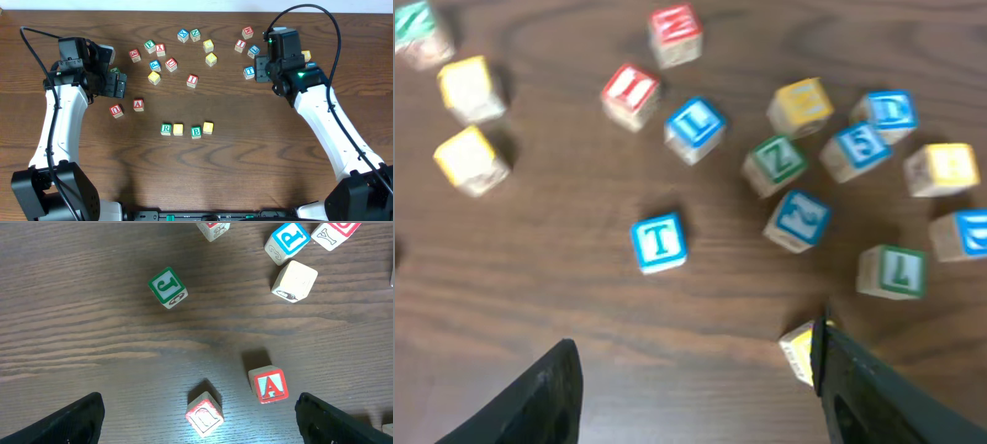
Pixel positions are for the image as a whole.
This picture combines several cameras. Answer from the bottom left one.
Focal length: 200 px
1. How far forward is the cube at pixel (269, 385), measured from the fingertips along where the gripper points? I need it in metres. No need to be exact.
0.09 metres.
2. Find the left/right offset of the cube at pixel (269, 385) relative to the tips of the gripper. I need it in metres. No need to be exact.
Right 0.07 metres.
